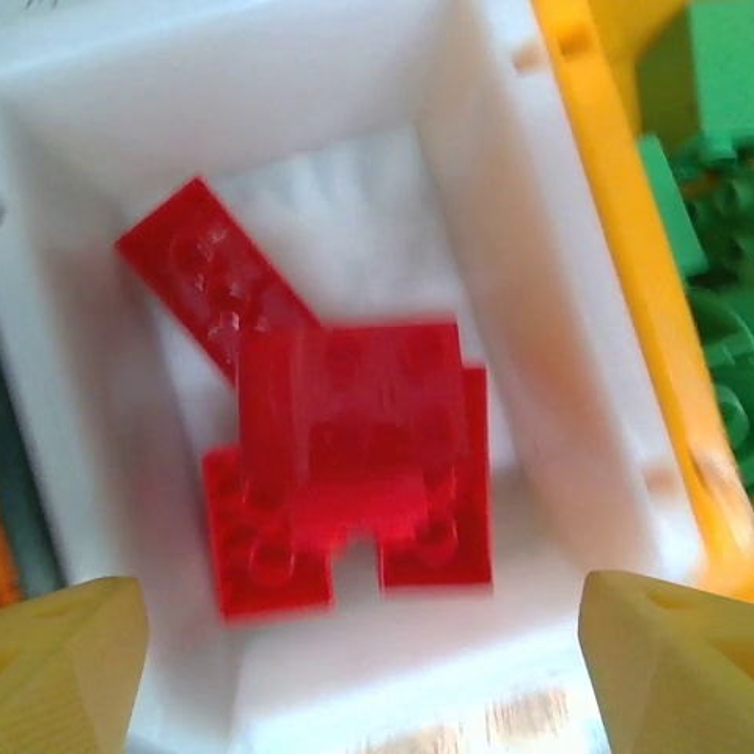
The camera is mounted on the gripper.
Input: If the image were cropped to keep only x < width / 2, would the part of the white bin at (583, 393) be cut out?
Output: yes
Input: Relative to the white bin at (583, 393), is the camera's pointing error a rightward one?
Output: no
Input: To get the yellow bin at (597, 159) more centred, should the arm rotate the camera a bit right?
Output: yes
